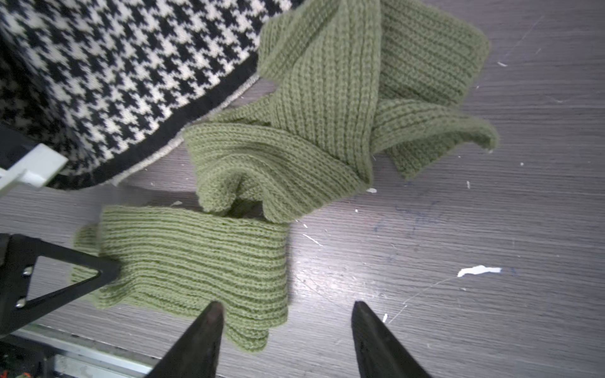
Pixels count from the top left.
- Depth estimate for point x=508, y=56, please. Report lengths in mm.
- About 175 mm.
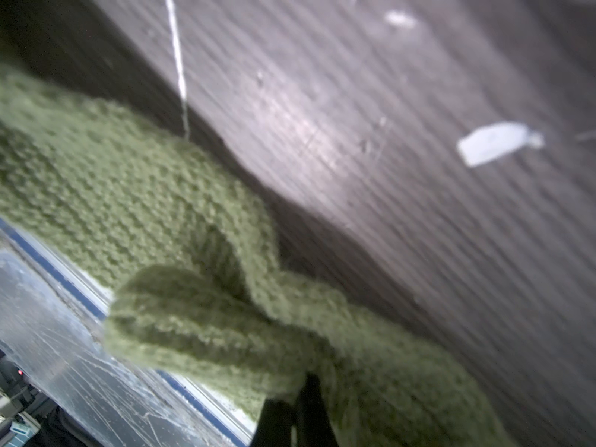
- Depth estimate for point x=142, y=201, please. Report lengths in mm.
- About 70 mm.
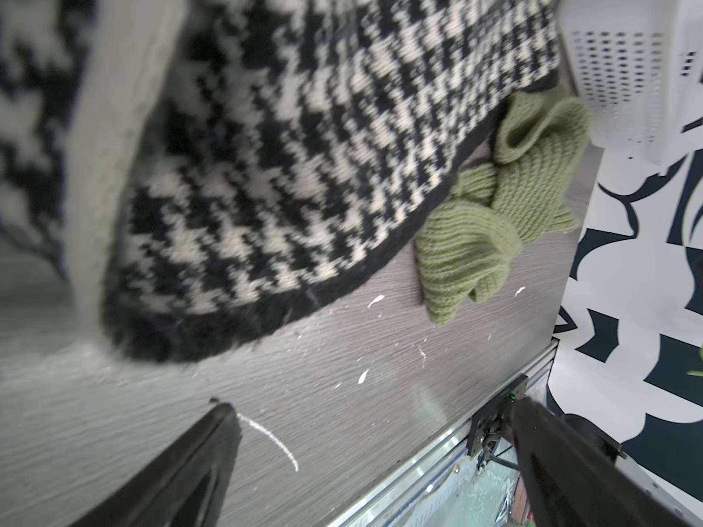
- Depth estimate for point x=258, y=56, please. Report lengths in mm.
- About 87 mm.
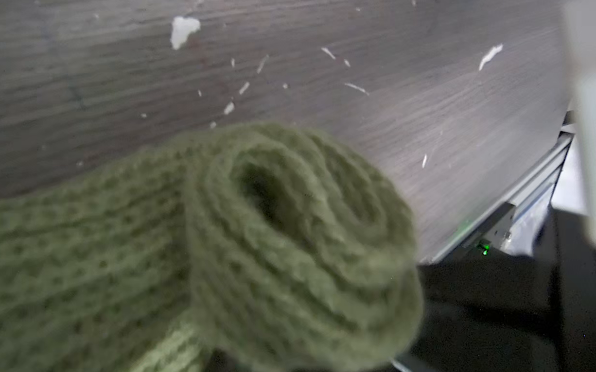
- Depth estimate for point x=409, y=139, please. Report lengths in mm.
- About 213 mm.
